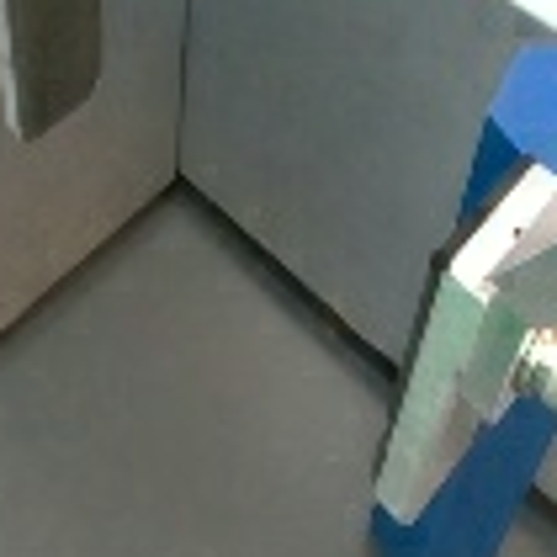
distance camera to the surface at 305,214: 38.5 cm
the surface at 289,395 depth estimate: 36.0 cm
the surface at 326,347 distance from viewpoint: 37.7 cm
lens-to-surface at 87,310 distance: 37.3 cm
